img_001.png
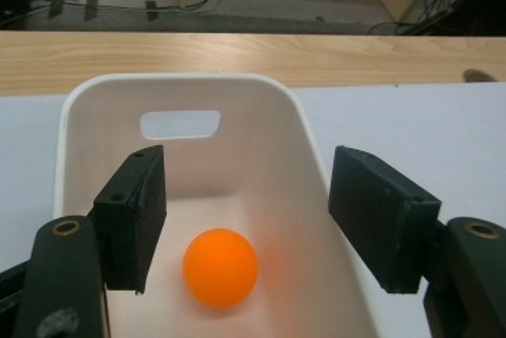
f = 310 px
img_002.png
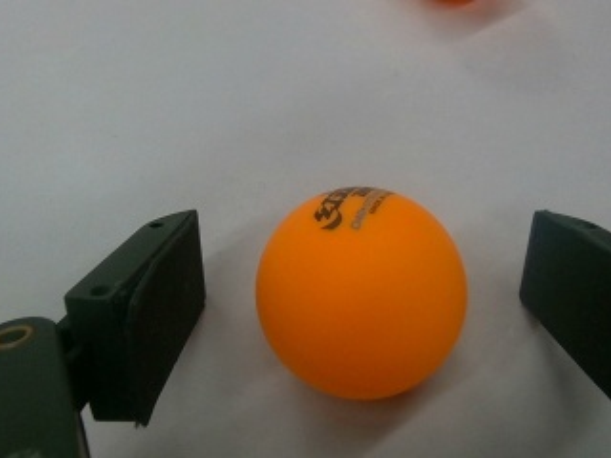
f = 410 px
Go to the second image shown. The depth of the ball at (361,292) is 6 cm.
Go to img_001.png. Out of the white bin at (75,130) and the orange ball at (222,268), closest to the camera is the white bin.
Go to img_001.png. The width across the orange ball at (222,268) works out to 4 cm.
